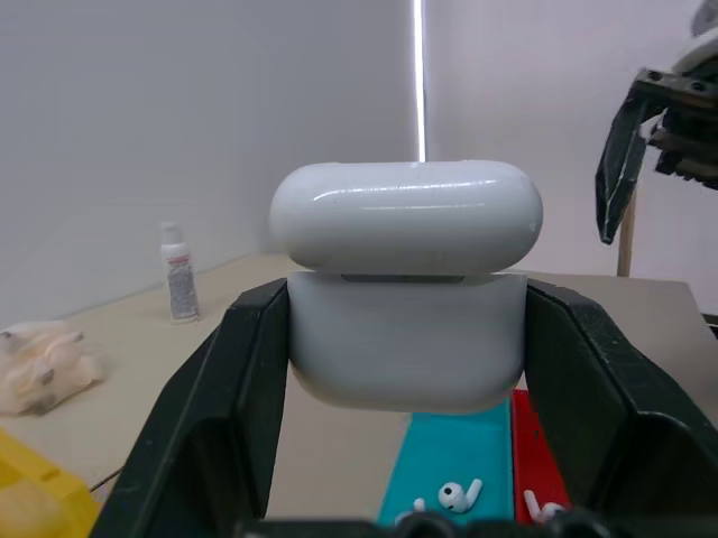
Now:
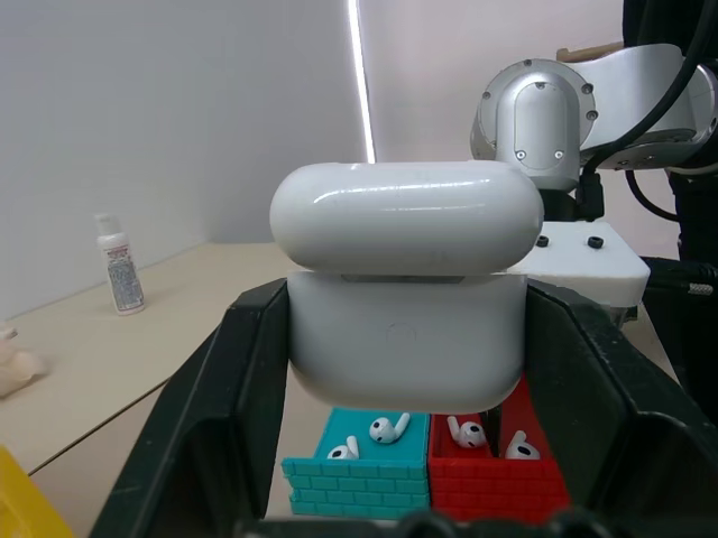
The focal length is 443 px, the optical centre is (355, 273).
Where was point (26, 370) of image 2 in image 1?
[86, 375]
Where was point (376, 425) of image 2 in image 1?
[443, 488]
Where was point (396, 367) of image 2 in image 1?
moved
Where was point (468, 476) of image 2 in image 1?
out of view
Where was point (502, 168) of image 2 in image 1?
on the gripper
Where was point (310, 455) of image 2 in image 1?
[371, 512]
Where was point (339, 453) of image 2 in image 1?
hidden
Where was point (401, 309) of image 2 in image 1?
moved
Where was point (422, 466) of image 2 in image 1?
out of view
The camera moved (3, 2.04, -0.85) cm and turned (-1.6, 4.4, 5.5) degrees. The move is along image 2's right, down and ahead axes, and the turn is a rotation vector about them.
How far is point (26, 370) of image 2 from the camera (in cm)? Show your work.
Match in image 1: (86, 375)
Lens distortion: small
Without the rotation = (86, 375) rotated by (1.6, -4.4, -5.5) degrees = (50, 395)
Parallax in y = 395 - 370 = 25 px
Pixels from centre = 395 - 273 = 122 px
Depth = (focal length × move down - pixels from centre × move ahead) / parallax = (443 × 2.04 - 122 × (-0.85)) / 25 = (903.72 - (-103.7)) / 25 = 1007.42 / 25 = 40.3 cm
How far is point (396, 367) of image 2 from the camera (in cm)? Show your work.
Match in image 1: it moved, so can't triangulate
Estimated depth ≈ 9.0 cm
